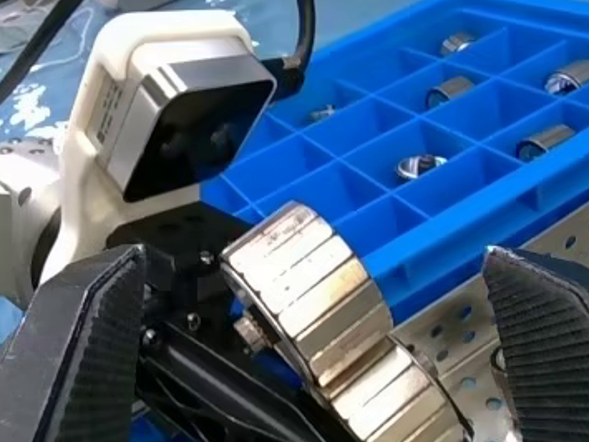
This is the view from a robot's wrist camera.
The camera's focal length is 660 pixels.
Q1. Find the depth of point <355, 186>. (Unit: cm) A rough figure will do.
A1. Point <355, 186> sits about 36 cm away.

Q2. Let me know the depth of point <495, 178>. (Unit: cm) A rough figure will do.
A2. It's 34 cm away.

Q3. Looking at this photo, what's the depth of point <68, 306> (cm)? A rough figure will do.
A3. It's 8 cm away.

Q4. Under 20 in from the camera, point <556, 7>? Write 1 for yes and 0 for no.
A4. 1

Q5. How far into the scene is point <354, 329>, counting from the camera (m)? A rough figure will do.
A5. Roughly 0.14 m.

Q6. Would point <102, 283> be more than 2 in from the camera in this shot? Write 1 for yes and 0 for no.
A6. 1

